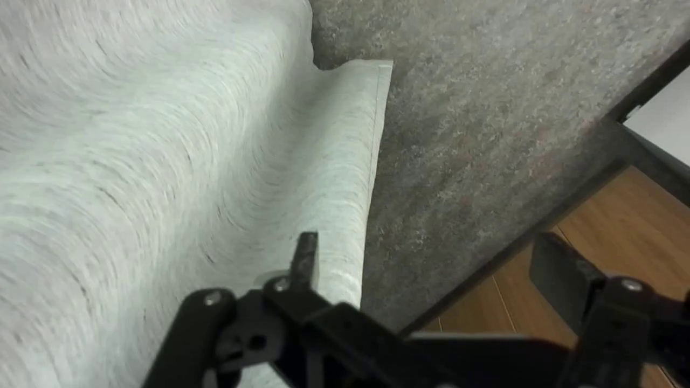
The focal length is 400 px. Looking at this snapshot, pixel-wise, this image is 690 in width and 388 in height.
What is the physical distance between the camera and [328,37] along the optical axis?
1377mm

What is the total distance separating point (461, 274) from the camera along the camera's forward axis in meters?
1.866

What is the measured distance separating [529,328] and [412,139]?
807 mm

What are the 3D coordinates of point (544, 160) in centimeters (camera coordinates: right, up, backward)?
(77.4, 13.4, -154.5)

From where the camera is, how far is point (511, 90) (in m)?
1.423

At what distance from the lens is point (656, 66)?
134.2 centimetres

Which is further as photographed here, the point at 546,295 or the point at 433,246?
the point at 433,246

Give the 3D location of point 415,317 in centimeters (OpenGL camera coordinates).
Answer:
(35.7, -62.9, -202.9)

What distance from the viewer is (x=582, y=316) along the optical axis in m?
0.127

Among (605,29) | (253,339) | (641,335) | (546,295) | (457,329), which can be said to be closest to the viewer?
(641,335)

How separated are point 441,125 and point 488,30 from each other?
0.356m

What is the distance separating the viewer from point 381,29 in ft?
4.446

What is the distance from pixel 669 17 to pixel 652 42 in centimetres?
8.0

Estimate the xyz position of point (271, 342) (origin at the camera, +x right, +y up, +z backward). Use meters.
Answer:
(-0.022, -0.043, -0.116)

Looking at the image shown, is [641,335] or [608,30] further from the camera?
[608,30]

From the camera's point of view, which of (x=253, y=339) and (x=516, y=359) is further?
(x=253, y=339)

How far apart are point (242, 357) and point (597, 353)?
0.088 m

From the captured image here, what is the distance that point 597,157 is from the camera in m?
1.516

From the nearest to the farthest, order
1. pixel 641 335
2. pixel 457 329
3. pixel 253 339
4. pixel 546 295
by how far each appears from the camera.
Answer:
pixel 641 335
pixel 253 339
pixel 546 295
pixel 457 329

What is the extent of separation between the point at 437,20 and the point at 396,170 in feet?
1.878

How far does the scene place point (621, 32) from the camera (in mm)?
1300

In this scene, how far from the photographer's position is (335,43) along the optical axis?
1.388m

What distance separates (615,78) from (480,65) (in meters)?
0.466
